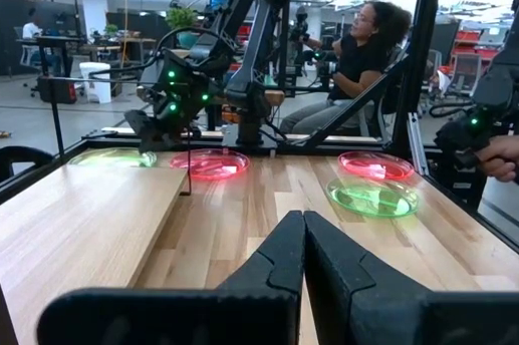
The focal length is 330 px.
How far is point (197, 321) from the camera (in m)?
0.04
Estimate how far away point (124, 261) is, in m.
0.31
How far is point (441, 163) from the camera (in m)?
0.79
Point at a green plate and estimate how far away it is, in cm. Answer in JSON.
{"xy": [118, 156], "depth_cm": 69.4}
